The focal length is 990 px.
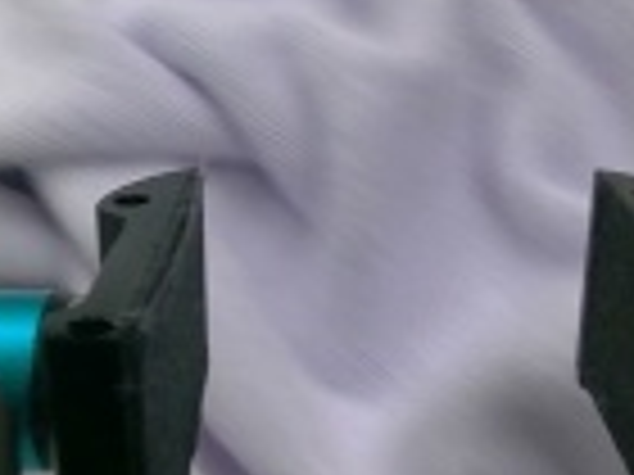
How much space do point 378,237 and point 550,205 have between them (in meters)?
0.035

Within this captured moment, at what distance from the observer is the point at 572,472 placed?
0.174 m

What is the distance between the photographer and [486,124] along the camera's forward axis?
208mm

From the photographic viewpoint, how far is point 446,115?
0.207 meters

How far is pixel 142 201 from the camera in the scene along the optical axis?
102 mm

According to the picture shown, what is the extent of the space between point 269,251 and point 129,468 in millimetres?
122

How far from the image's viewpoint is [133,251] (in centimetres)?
8.8

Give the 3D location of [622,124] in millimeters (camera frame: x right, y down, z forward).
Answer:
(64, -24, 206)

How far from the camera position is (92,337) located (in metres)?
0.074

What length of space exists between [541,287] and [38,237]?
9.8cm

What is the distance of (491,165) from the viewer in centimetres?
20.5

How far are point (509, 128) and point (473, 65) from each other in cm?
1.6

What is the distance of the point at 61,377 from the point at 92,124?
5.11 inches

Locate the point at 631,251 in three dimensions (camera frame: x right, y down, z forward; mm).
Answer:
(30, 1, 95)

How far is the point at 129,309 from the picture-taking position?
0.253 ft

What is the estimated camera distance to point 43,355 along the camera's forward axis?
74 millimetres

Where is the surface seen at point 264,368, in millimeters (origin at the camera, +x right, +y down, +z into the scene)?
(-10, 24, 181)
